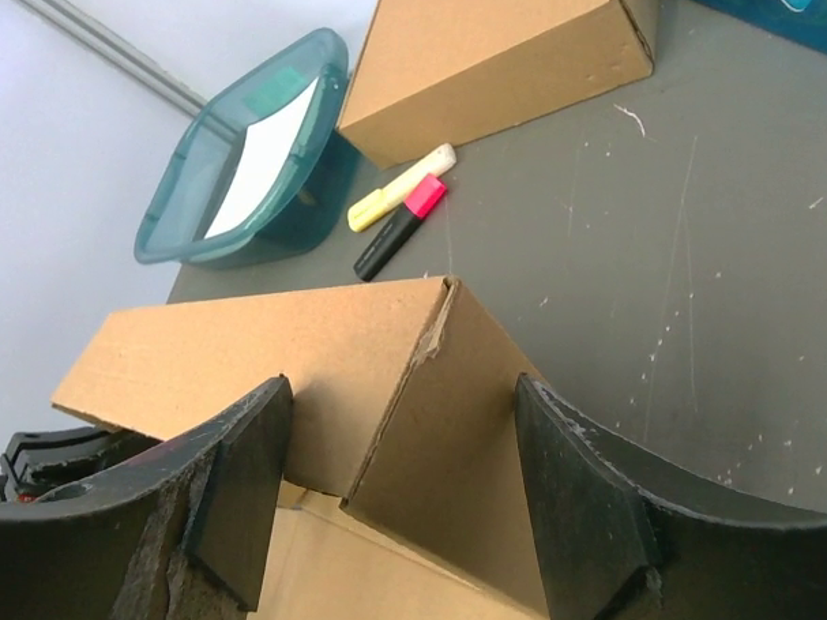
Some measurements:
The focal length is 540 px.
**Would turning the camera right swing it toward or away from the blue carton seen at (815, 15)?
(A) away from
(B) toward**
(B)

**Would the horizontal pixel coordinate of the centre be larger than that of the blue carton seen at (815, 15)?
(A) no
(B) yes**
(A)

